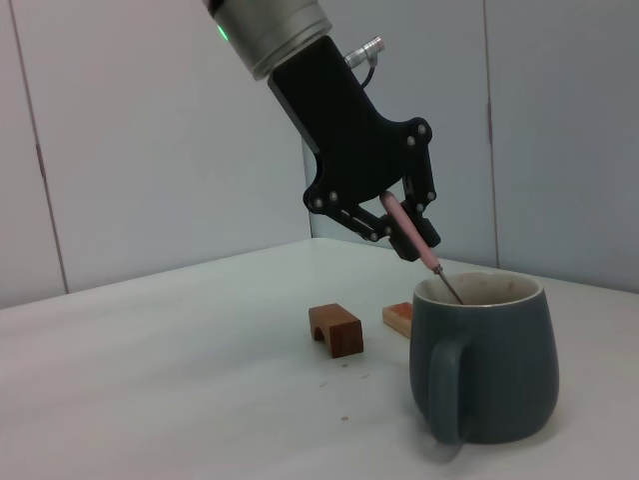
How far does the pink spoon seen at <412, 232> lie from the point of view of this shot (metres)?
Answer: 0.395 metres from the camera.
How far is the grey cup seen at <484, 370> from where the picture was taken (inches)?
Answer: Its depth is about 13.8 inches.
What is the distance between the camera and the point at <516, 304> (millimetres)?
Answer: Depth: 348 millimetres.
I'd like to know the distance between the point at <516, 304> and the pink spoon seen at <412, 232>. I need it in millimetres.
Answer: ~82 millimetres
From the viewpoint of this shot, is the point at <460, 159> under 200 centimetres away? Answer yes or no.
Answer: yes
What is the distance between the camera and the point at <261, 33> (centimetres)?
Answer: That's 35.4 centimetres.
